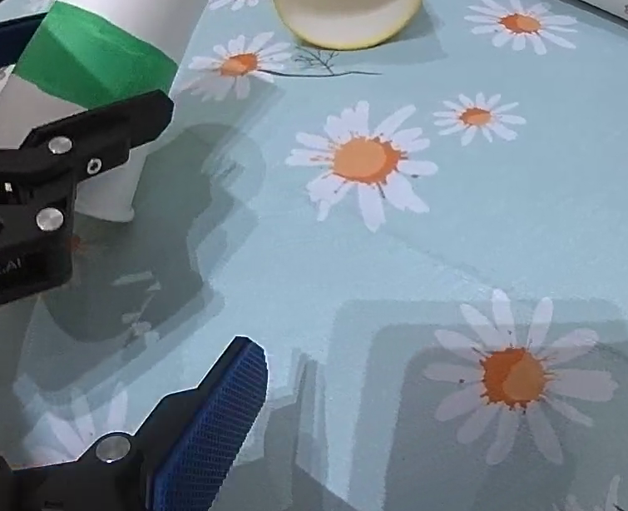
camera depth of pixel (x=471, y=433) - 5 inches
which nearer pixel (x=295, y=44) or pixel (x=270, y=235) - pixel (x=270, y=235)
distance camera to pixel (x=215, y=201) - 8 inches
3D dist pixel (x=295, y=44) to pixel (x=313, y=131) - 3 inches
